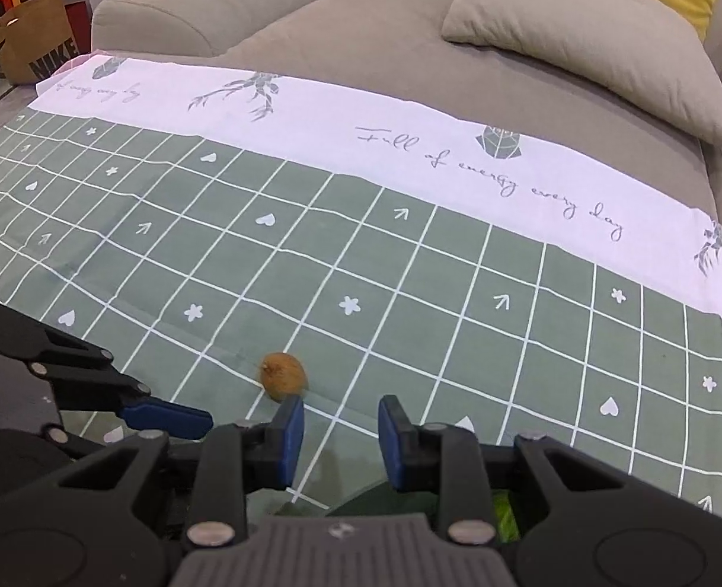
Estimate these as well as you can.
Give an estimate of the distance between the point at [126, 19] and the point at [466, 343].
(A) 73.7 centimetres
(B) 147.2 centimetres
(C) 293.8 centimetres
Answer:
A
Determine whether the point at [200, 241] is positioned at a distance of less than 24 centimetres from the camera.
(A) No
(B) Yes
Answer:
A
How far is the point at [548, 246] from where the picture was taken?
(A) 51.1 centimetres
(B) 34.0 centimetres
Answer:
B
